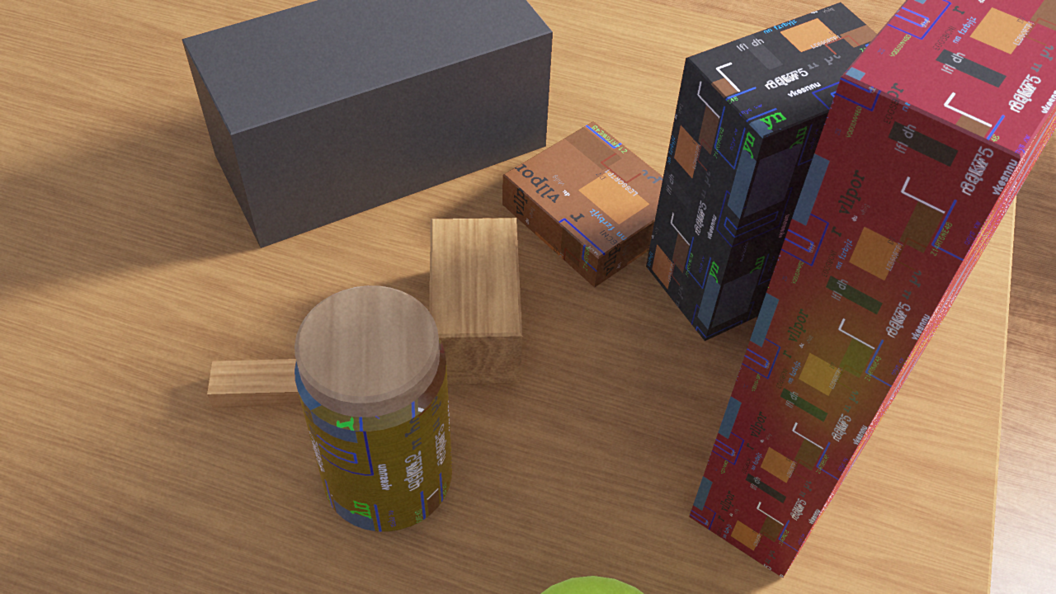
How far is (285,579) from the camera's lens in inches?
19.93

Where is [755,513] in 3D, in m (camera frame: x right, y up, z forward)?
(0.106, -0.101, 0.490)

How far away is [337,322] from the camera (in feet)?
1.47

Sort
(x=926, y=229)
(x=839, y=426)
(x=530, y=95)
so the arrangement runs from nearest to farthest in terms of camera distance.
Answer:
(x=926, y=229)
(x=839, y=426)
(x=530, y=95)

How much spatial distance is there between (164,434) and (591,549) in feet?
0.75

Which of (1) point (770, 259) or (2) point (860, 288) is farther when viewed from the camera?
(1) point (770, 259)

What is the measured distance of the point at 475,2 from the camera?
62.7 cm

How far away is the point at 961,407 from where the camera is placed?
22.72 inches

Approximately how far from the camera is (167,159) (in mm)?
672

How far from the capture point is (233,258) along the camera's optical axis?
62.5 centimetres

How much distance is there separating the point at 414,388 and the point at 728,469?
0.15 meters

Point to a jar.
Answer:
(376,406)

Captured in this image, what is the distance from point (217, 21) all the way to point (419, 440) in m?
0.43

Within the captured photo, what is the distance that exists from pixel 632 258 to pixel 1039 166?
130.3 centimetres

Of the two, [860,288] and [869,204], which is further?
[860,288]

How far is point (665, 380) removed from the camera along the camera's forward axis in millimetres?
582

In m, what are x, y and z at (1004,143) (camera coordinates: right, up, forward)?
(0.130, 0.042, 0.287)

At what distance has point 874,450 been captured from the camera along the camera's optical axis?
0.56m
